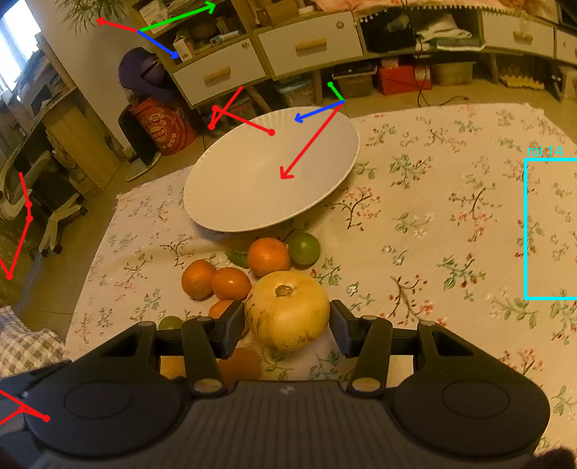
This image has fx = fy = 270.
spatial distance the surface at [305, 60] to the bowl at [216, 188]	84.9 cm
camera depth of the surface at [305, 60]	85.3 cm
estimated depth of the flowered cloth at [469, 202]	20.6 cm
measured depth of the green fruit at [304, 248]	22.4 cm
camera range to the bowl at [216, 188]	31.4 cm
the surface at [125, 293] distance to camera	29.7 cm
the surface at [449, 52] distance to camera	71.3 cm
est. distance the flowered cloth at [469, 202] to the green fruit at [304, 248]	16.3 cm
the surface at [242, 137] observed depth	34.8 cm
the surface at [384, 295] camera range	19.1 cm
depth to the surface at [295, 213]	22.3 cm
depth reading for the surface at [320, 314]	13.0 cm
